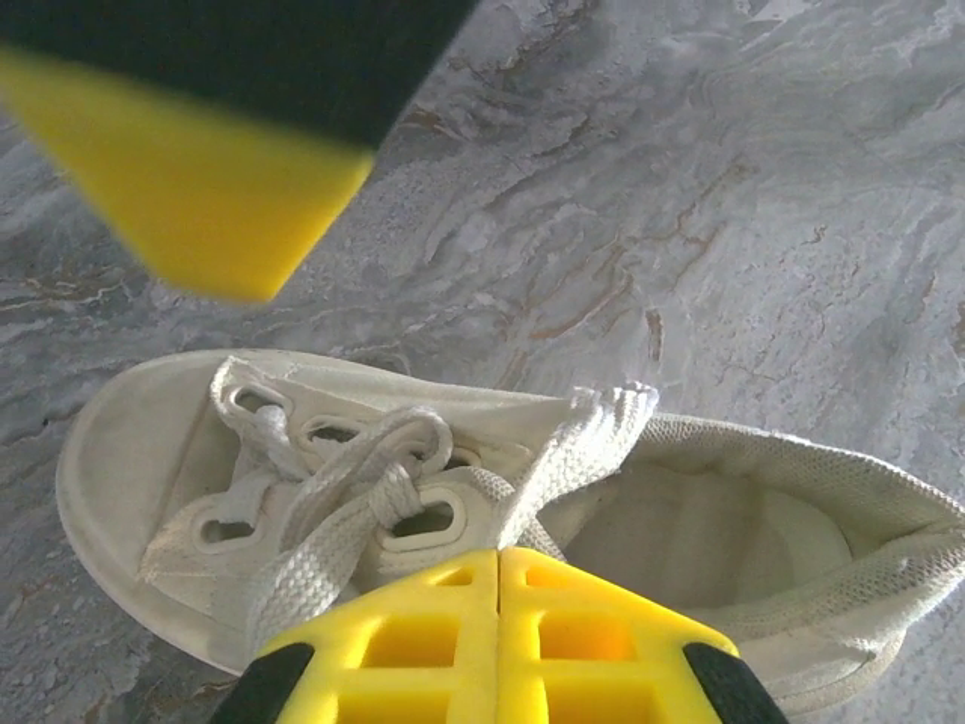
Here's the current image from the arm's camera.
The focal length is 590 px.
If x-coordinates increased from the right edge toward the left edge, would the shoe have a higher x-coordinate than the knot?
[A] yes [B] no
A

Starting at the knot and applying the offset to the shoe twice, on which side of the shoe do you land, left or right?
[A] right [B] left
B

